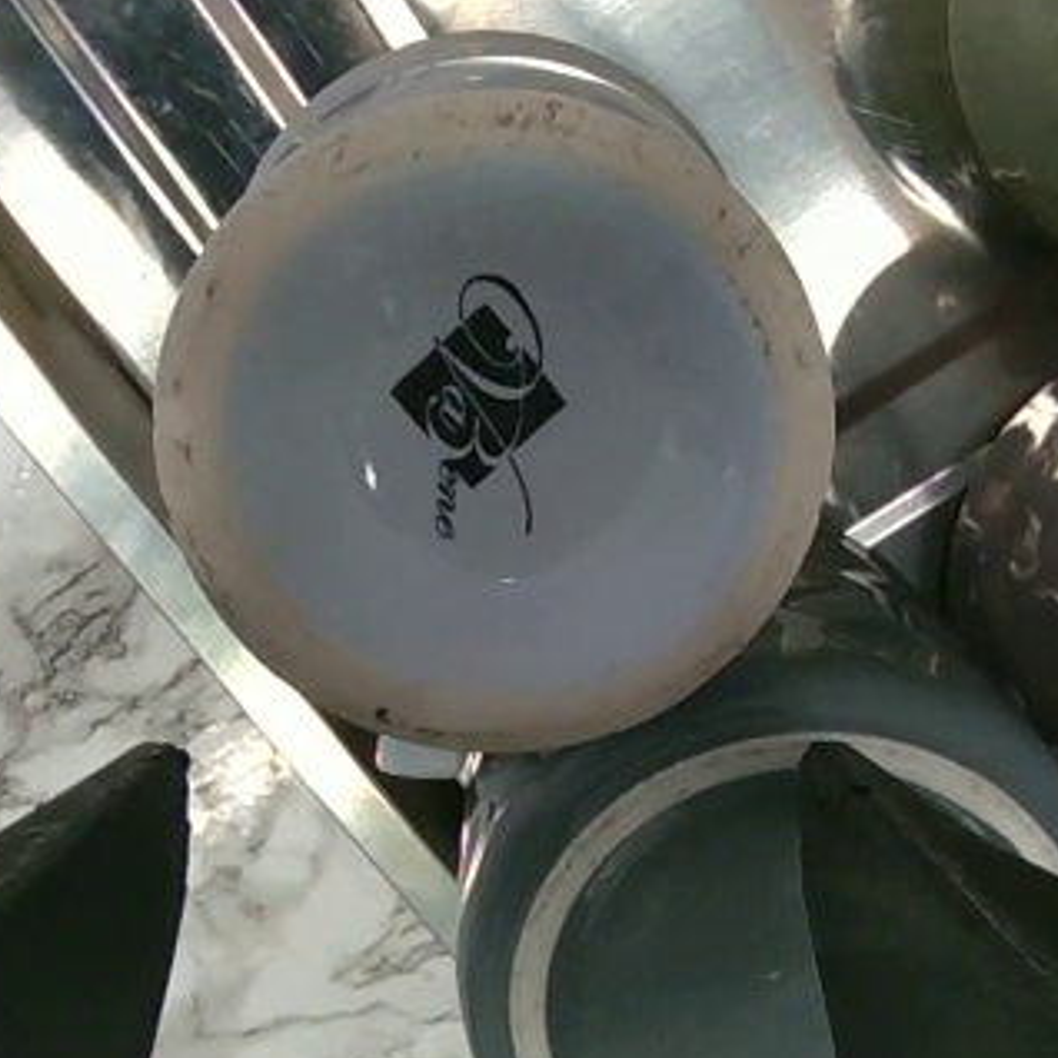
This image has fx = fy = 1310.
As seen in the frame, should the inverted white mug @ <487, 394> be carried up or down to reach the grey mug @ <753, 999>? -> down
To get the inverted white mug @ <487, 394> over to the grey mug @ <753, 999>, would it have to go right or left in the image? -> right
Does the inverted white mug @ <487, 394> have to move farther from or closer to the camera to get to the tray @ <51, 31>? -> farther
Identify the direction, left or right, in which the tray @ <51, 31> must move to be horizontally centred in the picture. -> right
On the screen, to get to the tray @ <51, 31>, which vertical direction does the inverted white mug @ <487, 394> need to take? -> up
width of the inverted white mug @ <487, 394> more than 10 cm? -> no
